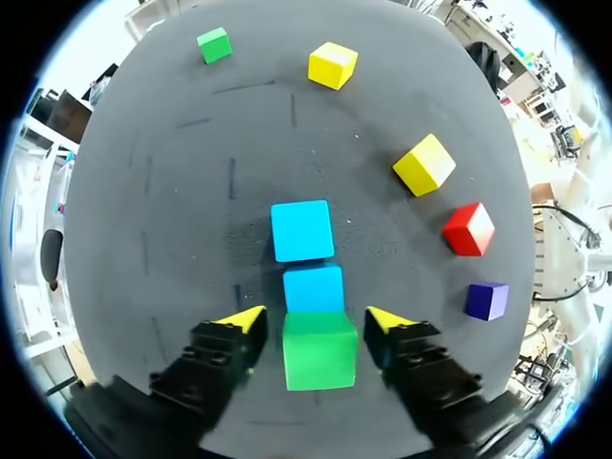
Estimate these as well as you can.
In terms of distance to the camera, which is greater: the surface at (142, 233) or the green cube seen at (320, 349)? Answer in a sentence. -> Ranking the surface at (142, 233) and the green cube seen at (320, 349) by depth, the farther comes out as the surface at (142, 233).
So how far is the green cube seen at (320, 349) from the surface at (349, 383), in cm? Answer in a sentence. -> The estimated distance from the surface at (349, 383) to the green cube seen at (320, 349) is 2.4 cm.
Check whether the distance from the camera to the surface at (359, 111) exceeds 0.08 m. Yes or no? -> Yes
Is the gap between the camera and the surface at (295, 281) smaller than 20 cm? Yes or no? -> Yes
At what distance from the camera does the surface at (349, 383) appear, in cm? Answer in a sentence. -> The z-distance from the camera to the surface at (349, 383) is 7.0 cm.
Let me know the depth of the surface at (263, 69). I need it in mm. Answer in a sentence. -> The camera is separated from the surface at (263, 69) by 140 mm.
